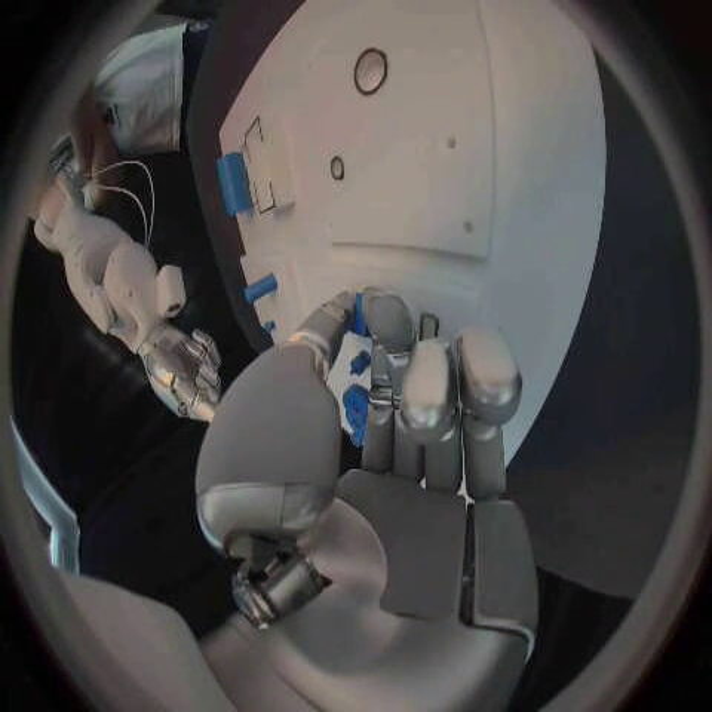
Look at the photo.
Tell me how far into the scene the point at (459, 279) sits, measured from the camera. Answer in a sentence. I'd say 9.5 centimetres.
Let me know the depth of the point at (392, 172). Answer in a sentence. The camera is 8.7 centimetres from the point at (392, 172).
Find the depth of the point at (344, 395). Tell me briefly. Maybe 22.4 centimetres.
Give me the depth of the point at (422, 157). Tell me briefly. About 7.4 centimetres from the camera.
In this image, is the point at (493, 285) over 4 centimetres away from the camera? yep
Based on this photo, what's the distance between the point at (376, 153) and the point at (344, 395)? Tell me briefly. About 18.4 centimetres.
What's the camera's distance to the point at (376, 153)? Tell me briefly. Approximately 8.6 centimetres.
